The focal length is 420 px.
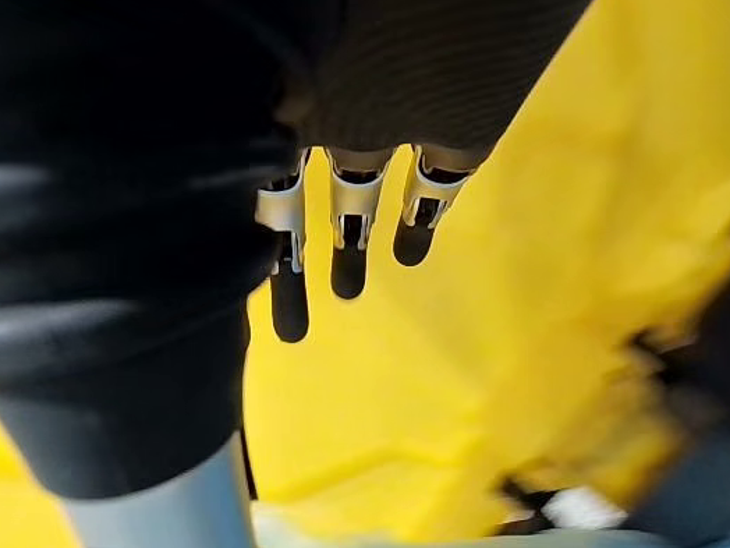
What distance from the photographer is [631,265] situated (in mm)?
270

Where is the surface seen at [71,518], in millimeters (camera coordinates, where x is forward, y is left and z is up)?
(58, 44, -37)

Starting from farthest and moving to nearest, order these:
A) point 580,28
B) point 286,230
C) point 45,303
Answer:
point 580,28 > point 286,230 > point 45,303

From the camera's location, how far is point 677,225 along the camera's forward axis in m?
0.268

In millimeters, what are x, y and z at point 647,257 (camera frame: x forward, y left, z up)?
(270, -168, 9)

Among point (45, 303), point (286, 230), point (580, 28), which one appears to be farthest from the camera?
point (580, 28)

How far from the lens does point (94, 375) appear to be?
0.160ft

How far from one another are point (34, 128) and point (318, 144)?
4.7 centimetres

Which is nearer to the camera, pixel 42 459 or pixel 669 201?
pixel 42 459

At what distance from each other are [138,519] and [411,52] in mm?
78

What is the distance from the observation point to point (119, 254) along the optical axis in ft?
0.150

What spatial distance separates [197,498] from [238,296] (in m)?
0.032

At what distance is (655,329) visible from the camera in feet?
0.879

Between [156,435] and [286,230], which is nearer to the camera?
[156,435]

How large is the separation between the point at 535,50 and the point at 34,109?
0.221 ft

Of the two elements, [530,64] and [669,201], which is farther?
[669,201]

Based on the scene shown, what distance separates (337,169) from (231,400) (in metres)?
0.066

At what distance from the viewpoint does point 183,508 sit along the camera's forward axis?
0.059m

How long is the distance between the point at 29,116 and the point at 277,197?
7.6cm

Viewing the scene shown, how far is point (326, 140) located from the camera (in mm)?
78

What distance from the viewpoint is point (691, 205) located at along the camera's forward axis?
267 mm

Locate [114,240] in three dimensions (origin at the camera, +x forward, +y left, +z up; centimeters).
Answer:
(4.5, 2.8, 0.4)

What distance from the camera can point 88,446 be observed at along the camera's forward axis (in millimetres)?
52
